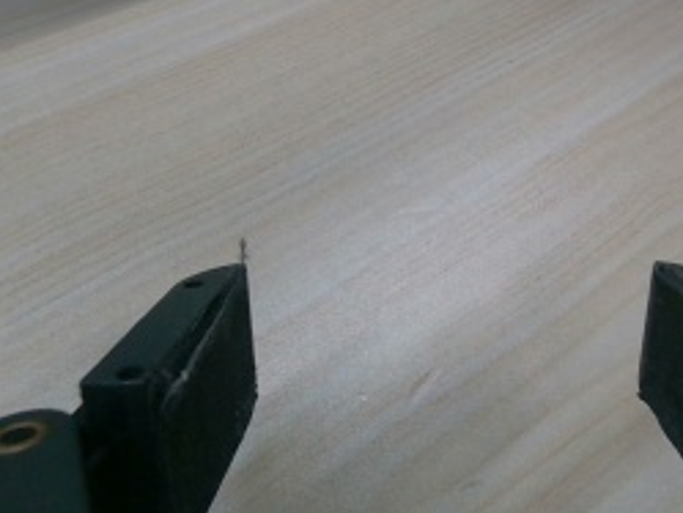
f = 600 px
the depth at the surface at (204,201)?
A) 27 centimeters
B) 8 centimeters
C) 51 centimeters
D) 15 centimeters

D

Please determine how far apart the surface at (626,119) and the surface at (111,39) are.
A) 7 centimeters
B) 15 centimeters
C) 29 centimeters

B

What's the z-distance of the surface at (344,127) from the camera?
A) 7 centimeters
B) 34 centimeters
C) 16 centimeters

C

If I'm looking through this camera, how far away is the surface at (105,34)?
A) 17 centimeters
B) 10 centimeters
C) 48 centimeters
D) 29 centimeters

A

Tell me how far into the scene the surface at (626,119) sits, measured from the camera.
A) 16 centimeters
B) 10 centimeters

A

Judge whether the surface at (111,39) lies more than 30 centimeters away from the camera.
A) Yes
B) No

B

